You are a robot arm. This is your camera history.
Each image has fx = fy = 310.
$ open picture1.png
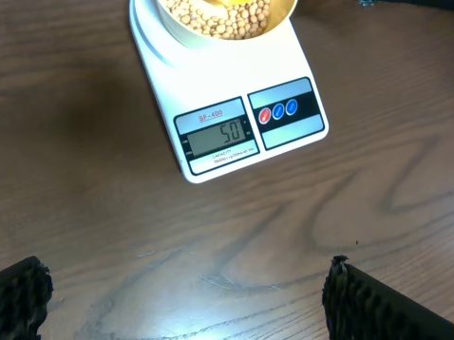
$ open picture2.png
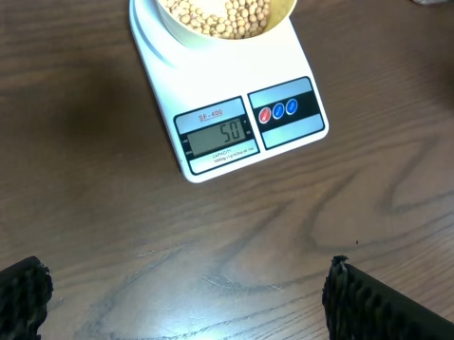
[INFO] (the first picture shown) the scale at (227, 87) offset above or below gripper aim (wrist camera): up: 1.8 centimeters
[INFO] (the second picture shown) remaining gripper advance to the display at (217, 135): 19.1 centimeters
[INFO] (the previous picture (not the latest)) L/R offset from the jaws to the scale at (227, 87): right: 3.3 centimeters
